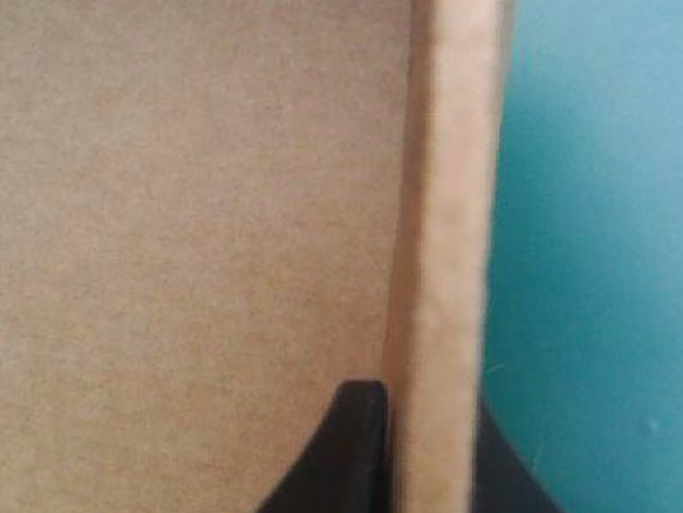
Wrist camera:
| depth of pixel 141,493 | 0.172 m. |
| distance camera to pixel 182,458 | 0.170 m. |
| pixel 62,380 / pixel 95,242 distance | 0.028 m. |
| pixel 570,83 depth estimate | 0.266 m. |
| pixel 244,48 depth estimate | 0.161 m. |
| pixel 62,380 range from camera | 0.174 m. |
